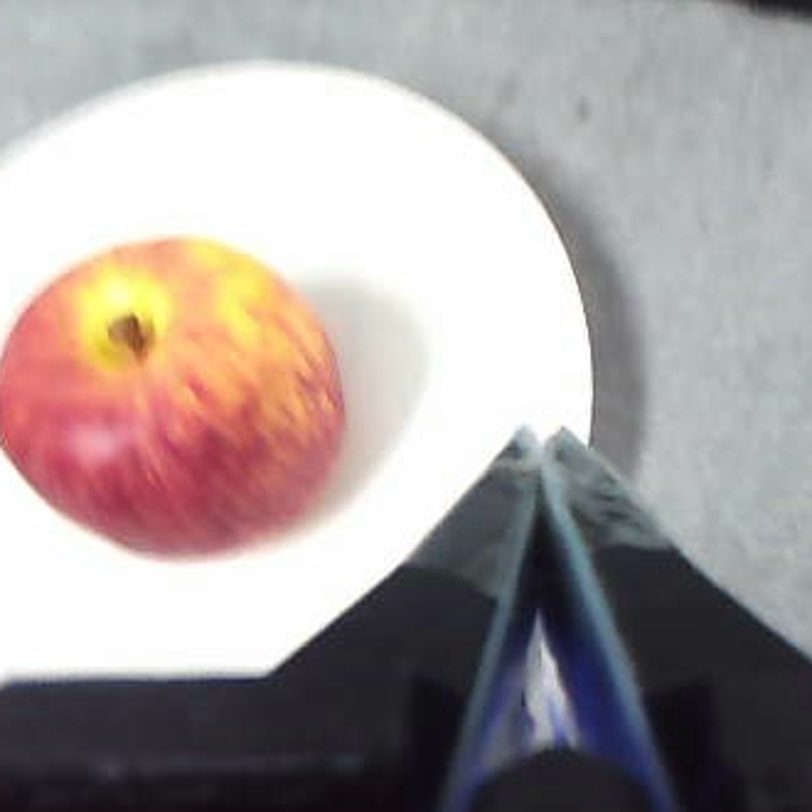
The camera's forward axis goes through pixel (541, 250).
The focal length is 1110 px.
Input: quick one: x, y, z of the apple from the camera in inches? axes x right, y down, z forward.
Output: (-3.0, 1.3, 9.0)
